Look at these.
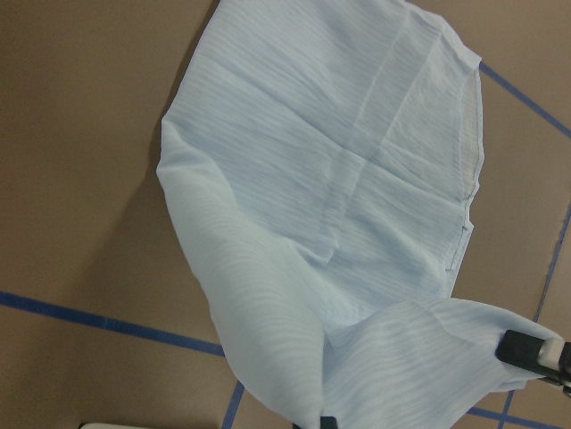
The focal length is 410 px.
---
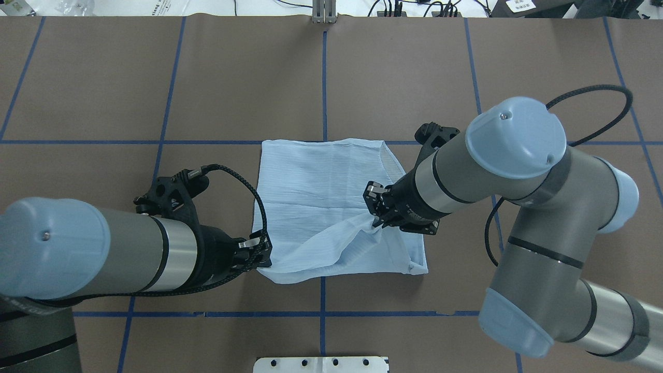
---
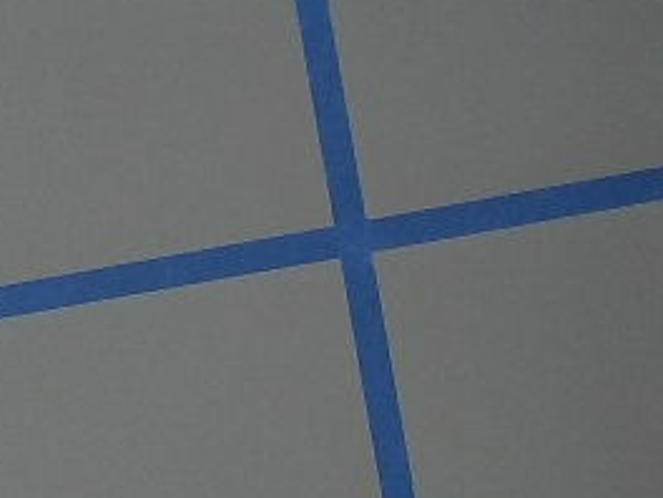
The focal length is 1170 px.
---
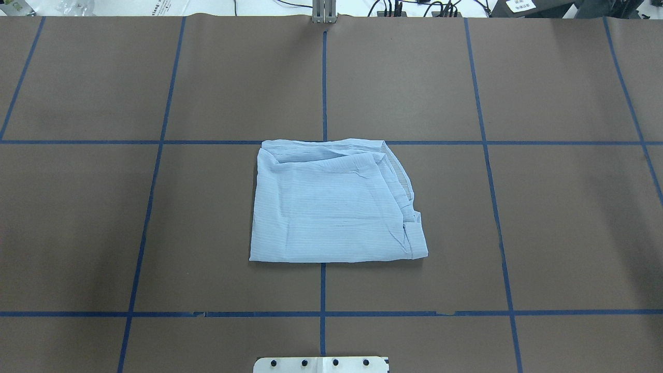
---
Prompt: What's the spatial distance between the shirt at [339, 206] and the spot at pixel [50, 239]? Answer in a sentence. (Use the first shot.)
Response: In the real scene, the shirt at [339, 206] and the spot at pixel [50, 239] are separated by 26.0 centimeters, point to point.

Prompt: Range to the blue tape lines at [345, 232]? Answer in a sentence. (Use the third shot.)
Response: The distance from the camera to the blue tape lines at [345, 232] is 35.8 centimeters.

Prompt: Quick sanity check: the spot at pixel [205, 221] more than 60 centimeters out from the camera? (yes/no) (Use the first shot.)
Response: no

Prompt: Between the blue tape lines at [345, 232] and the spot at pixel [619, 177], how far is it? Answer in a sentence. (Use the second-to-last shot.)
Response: The blue tape lines at [345, 232] lie at a distance from the spot at pixel [619, 177] of about 8.3 centimeters.

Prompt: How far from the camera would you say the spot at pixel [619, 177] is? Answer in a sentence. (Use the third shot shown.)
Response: The distance from the camera to the spot at pixel [619, 177] is 35.9 centimeters.

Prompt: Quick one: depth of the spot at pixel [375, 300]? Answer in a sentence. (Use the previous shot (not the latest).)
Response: As far as I can tell, the spot at pixel [375, 300] is 35.6 centimeters from the camera.

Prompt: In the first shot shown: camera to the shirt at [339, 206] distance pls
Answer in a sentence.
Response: Seen from the camera, the shirt at [339, 206] lies at a depth of 42.4 centimeters.

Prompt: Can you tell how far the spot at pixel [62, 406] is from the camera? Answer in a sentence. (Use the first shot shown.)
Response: The spot at pixel [62, 406] sits 33.5 centimeters from the camera.

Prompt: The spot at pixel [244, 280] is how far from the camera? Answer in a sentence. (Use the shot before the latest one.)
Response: The distance from the camera to the spot at pixel [244, 280] is 35.6 centimeters.

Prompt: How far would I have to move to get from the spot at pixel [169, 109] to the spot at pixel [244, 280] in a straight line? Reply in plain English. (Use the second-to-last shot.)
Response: Straight-line distance, the spot at pixel [169, 109] to the spot at pixel [244, 280]: 5.7 centimeters.

